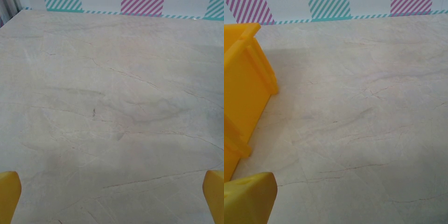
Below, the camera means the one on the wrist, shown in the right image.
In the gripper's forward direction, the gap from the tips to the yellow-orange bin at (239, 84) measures 10 cm.
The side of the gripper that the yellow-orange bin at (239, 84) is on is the left.
